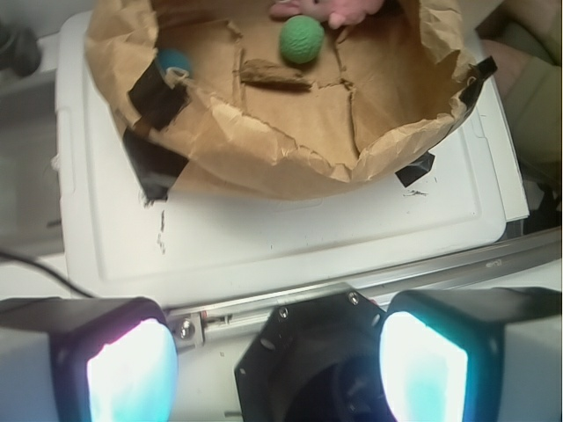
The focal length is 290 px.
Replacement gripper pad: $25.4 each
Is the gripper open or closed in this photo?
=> Open
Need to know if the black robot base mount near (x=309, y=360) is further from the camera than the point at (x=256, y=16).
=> no
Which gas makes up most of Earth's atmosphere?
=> Nitrogen
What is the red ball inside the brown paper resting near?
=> The ball is green, not red; it's near a brown stick-like object.
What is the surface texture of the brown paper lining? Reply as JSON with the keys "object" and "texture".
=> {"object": "brown paper lining", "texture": "creased"}
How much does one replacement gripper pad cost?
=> $25.4
